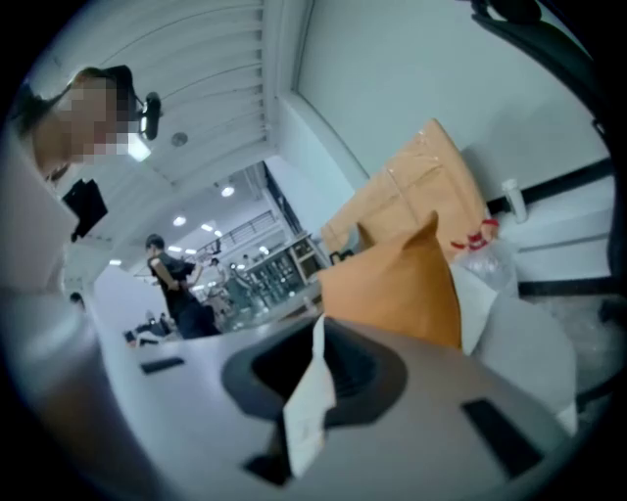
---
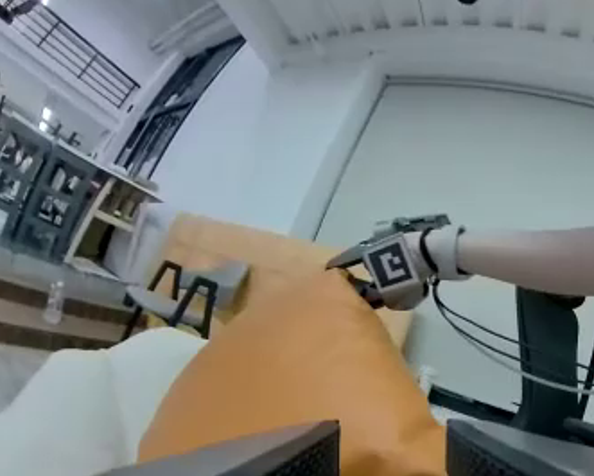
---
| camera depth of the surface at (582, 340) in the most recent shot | 70 cm |
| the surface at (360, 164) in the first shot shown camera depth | 128 cm |
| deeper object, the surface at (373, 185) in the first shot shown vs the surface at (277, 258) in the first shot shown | the surface at (277, 258) in the first shot shown |
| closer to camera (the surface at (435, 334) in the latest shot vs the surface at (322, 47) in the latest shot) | the surface at (435, 334) in the latest shot |
